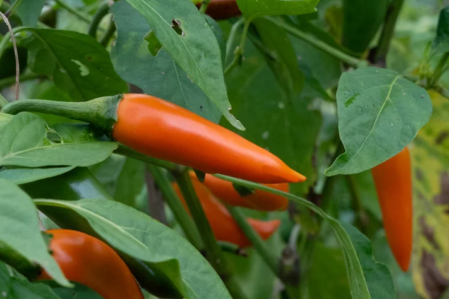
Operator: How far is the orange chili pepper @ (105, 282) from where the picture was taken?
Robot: approx. 31.8 cm
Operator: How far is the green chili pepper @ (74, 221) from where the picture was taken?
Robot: approx. 33.1 cm
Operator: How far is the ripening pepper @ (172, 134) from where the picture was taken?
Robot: approx. 32.3 cm
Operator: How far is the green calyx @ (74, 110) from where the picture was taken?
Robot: approx. 33.2 cm
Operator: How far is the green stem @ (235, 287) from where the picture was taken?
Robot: approx. 45.0 cm
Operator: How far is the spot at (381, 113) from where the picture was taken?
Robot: approx. 34.6 cm
